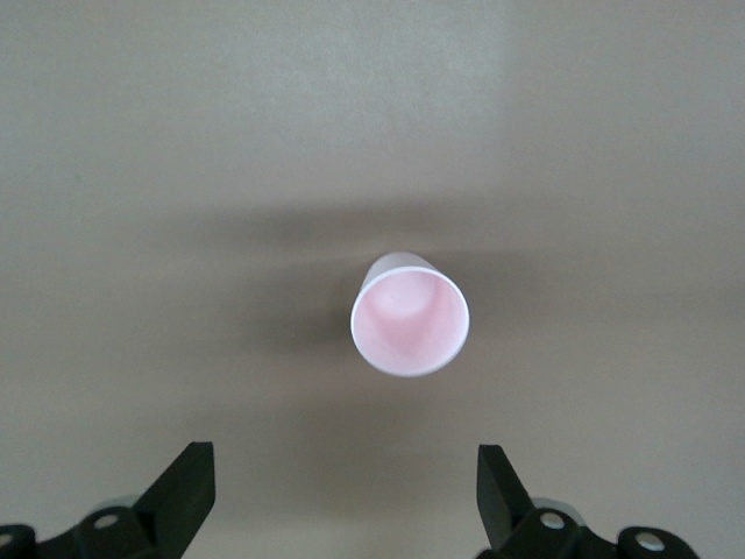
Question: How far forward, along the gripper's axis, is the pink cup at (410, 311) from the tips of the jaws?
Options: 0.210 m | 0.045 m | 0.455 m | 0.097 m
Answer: 0.210 m

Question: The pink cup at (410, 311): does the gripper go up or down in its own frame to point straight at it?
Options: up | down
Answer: up

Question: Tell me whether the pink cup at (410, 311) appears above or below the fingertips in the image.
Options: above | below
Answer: above

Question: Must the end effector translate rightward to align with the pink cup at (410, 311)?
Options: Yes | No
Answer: Yes

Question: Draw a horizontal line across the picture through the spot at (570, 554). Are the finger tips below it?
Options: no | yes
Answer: no

